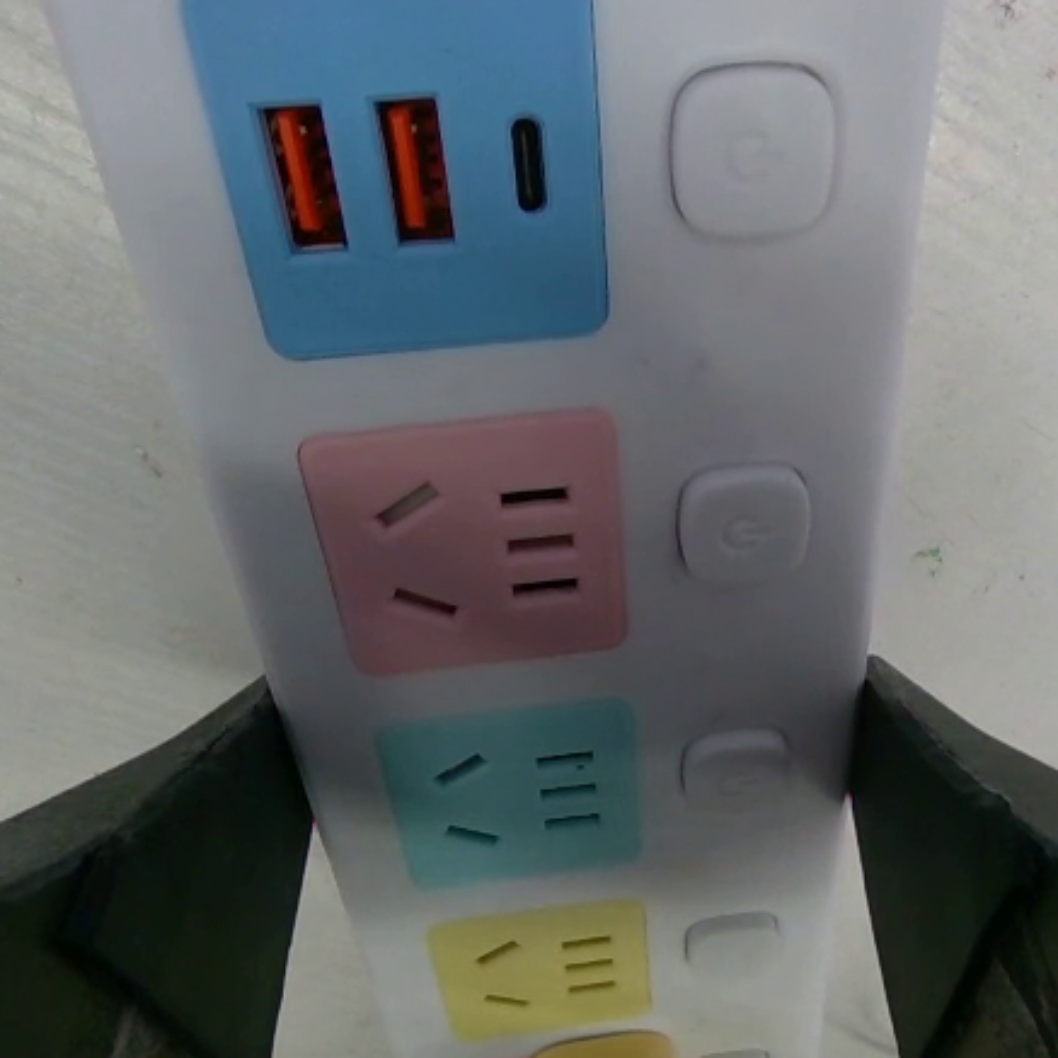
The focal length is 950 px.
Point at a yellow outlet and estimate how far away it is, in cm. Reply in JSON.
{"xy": [543, 969], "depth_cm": 15.0}
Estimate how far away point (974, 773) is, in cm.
9.8
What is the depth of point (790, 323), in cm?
9.6
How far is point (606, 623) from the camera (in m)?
0.11
